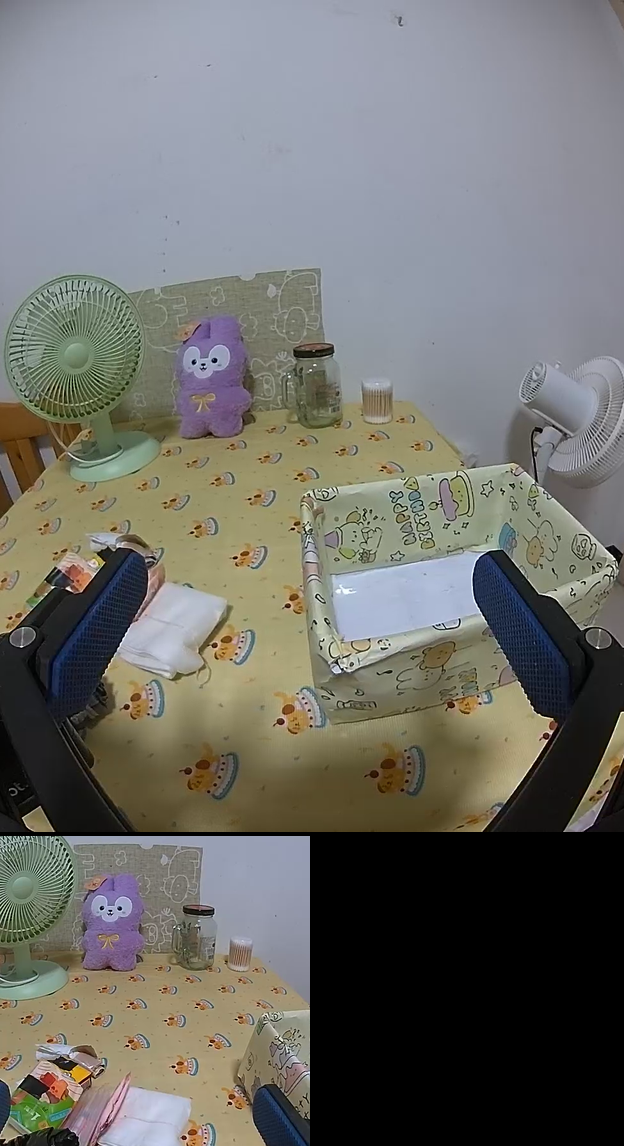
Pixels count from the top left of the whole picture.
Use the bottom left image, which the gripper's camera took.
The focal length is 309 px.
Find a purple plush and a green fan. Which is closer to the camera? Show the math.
Purple plush: pixel (112, 928), depth: about 65.8 cm
Green fan: pixel (14, 906), depth: about 44.7 cm
Compare the depths: 44.7 < 65.8
Answer: green fan
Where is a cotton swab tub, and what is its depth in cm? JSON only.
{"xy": [240, 954], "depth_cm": 68.3}
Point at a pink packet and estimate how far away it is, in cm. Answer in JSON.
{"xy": [99, 1108], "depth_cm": 28.5}
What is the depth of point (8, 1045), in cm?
42.4
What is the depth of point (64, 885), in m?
0.502
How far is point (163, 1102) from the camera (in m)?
0.293
